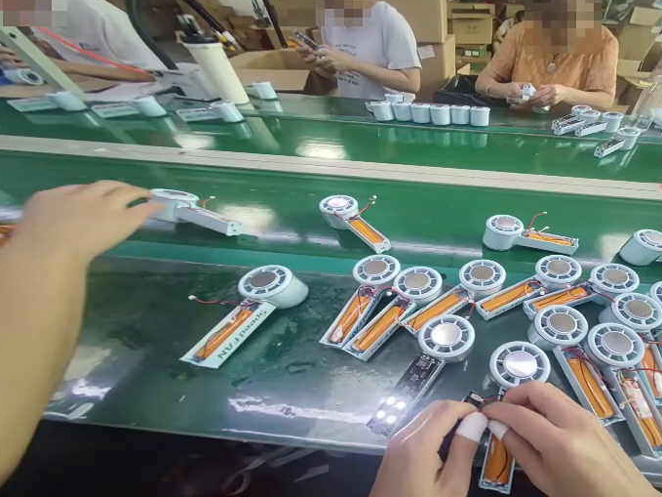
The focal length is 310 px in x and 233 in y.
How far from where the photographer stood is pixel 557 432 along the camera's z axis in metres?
0.163

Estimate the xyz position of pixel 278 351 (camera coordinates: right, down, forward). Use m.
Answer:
(-0.055, 0.160, 0.427)

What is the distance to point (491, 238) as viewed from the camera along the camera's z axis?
440mm

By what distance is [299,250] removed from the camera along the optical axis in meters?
0.631

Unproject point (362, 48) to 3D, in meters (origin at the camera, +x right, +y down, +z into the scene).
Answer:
(0.117, -0.980, 1.239)

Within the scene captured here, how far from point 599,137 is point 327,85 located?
126.5 centimetres

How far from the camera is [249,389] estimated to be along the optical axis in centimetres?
39.9

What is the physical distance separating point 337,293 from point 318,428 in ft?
0.675

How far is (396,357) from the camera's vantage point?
367 mm

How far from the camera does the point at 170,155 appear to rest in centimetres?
99.5

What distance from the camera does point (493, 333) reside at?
0.359 metres

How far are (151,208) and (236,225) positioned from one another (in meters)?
0.114

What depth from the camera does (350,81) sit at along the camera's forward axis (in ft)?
4.578

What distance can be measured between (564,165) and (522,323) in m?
1.250

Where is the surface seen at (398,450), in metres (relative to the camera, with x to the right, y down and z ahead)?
(0.043, 0.191, 0.220)

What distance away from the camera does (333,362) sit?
0.390m
